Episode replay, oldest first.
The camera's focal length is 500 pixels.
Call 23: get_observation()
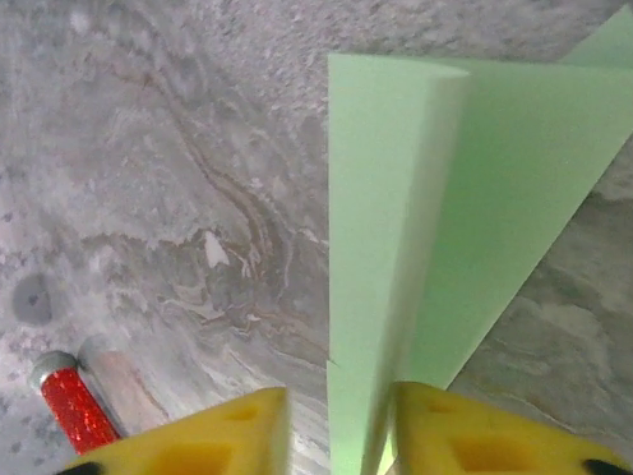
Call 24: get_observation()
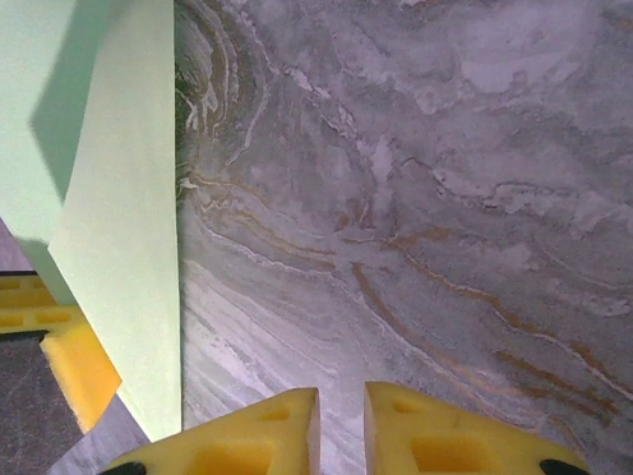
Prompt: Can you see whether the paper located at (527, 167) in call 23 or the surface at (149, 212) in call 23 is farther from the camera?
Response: The surface at (149, 212) in call 23.

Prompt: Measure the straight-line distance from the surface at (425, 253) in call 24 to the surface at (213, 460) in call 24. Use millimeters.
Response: 58 mm.

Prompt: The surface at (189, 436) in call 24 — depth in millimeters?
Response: 74 mm.

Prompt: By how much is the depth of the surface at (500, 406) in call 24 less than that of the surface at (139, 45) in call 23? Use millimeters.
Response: 143 mm.

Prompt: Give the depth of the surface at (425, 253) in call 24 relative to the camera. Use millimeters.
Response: 107 mm.

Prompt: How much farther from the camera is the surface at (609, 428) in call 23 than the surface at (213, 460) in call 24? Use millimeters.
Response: 33 mm.

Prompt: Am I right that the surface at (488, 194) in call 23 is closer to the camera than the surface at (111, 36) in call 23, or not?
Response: Yes.

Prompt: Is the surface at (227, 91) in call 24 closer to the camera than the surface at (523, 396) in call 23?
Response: No.

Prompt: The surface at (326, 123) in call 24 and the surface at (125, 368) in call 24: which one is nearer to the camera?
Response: The surface at (326, 123) in call 24.

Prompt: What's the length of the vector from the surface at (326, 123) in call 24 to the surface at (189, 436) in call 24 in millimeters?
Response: 77 mm.

